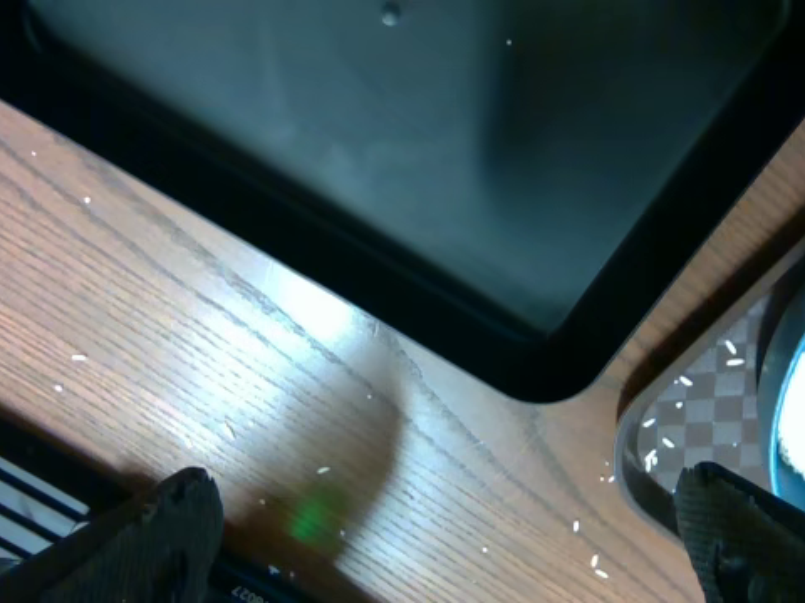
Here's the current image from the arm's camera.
To get the tool pointing straight at the black tray at pixel column 485, row 158, which way do I go and by how much?
Answer: Right 0.017 m, up 0.029 m
How much more must the gripper move forward for its fingers to be level with the black tray at pixel column 485, row 158?
Answer: 0.148 m
